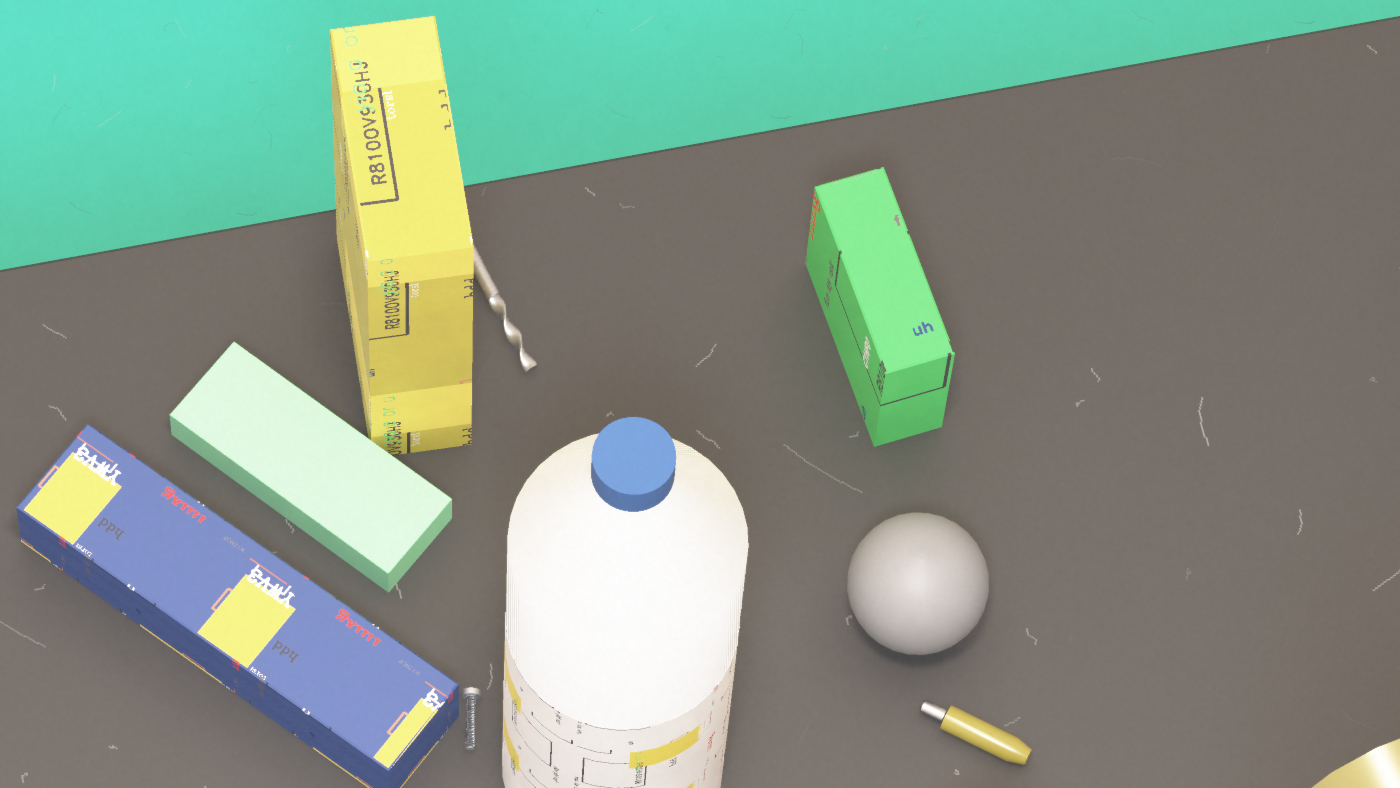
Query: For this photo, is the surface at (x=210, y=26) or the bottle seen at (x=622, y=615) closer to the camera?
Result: the bottle seen at (x=622, y=615)
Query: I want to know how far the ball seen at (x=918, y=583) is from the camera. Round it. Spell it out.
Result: two hundred fifty-six centimetres
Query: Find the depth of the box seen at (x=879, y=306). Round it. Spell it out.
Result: two hundred fifty-eight centimetres
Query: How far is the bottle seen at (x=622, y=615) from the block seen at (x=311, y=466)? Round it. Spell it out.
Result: thirty centimetres
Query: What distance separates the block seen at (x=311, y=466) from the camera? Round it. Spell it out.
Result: two hundred sixty centimetres
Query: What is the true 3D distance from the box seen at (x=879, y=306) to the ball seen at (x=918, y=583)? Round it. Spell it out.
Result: eleven centimetres
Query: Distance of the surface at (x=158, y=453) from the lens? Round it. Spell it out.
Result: two hundred sixty-three centimetres
